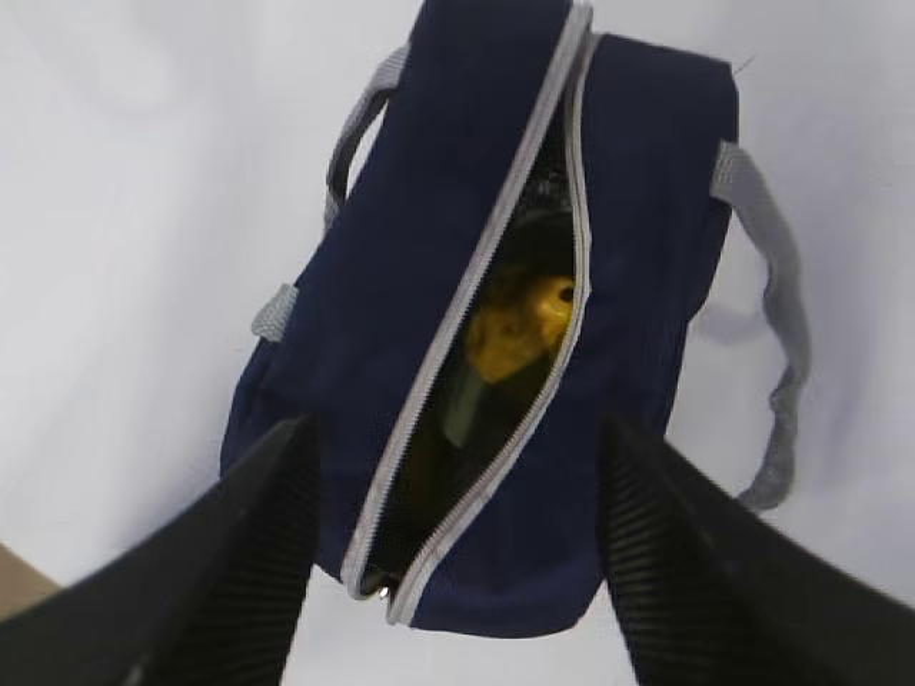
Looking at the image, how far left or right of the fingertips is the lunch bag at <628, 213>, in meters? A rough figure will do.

From here, 0.06 meters to the right.

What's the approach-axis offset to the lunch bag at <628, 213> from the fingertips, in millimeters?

Approximately 126 millimeters.

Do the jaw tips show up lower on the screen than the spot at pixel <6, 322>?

Yes.

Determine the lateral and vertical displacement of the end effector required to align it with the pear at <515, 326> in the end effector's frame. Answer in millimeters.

Go 30 millimeters to the right and 56 millimeters down.

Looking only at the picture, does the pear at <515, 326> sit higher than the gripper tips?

Yes.

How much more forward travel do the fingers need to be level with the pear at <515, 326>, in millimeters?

Approx. 175 millimeters.

